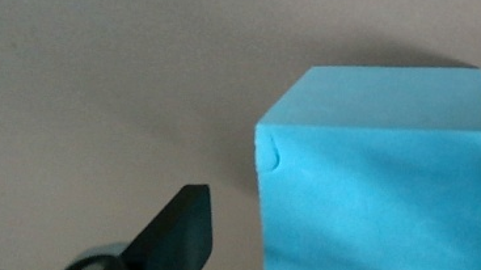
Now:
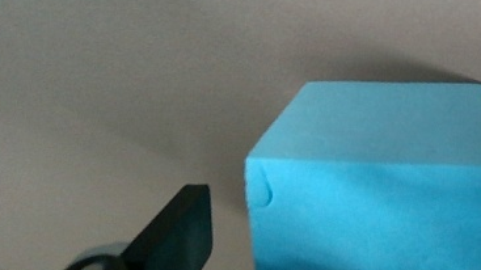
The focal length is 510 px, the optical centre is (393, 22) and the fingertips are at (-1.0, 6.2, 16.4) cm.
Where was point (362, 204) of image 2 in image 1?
[362, 169]
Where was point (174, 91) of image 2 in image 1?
[186, 76]
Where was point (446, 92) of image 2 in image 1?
[443, 74]
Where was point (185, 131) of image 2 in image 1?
[195, 114]
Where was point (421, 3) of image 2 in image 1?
out of view
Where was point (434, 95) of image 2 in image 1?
[431, 76]
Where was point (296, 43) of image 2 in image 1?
[302, 30]
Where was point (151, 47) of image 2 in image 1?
[165, 35]
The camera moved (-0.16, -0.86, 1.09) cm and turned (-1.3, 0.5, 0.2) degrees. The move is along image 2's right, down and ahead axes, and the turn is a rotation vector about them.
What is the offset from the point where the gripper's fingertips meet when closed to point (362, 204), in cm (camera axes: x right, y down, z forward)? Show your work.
Same point in image 1: (362, 169)
Lens distortion: small
Corrected for the turn = (362, 169) rotated by (1.3, -0.5, -0.2) degrees = (358, 157)
Shift in y = 157 - 204 = -47 px
Pixels from centre = 157 - 22 = 135 px
Depth = (focal length × move down - pixels from centre × move ahead) / shift = (510 × (-0.86) - 135 × 1.09) / (-47) = (-438.6 - 147.15) / (-47) = -585.75 / (-47) = 12.5 cm
Right of the camera = (x - centre x) × depth / focal length = (362 - 393) × 12.5 / 510 = -0.8 cm
Down from the camera = (y - centre y) × depth / focal length = (204 - 22) × 12.5 / 510 = 4.5 cm
Offset = (right, down, depth) - fingertips = (-0.8, 4.5, 12.5) - (-1.0, 6.2, 16.4) = (0.2, -1.7, -3.9) cm
Between the fingers? no
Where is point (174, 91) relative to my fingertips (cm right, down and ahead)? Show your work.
Same point in image 1: (186, 76)
Lens distortion: small
Corrected for the turn = (186, 76) rotated by (1.3, -0.5, -0.2) degrees = (181, 65)
Shift in y = 65 - 91 = -26 px
Pixels from centre = 65 - 22 = 43 px
Depth = (focal length × move down - pixels from centre × move ahead) / shift = (510 × (-0.86) - 43 × 1.09) / (-26) = (-438.6 - 46.87) / (-26) = -485.47 / (-26) = 18.7 cm
Right of the camera = (x - centre x) × depth / focal length = (174 - 393) × 18.7 / 510 = -8.0 cm
Down from the camera = (y - centre y) × depth / focal length = (91 - 22) × 18.7 / 510 = 2.5 cm
Offset = (right, down, depth) - fingertips = (-8.0, 2.5, 18.7) - (-1.0, 6.2, 16.4) = (-7.0, -3.7, 2.3) cm
Between the fingers? no
